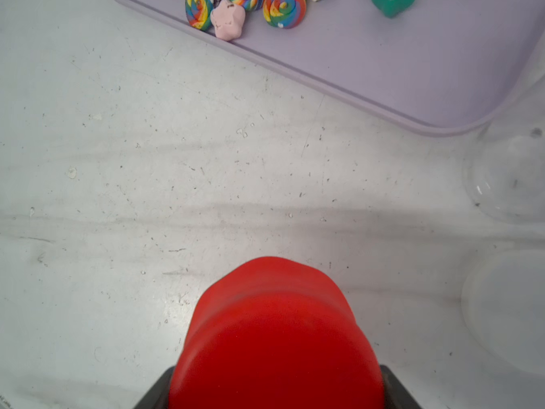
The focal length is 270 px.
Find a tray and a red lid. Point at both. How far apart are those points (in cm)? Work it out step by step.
Tray: at (446, 69), depth ≈ 15.6 cm
Red lid: at (274, 353), depth ≈ 7.0 cm
Difference across the image ≈ 15.2 cm
Depth difference = 15.6 − 7.0 = 8.6 cm
Total distance = √(difference across the image² + depth difference²) = √(15.2² + 8.6²) = 17.5 cm
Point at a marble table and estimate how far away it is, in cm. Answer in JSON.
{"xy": [69, 194], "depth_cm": 21.8}
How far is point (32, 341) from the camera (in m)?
0.215
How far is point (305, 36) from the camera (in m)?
0.177
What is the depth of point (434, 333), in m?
0.148
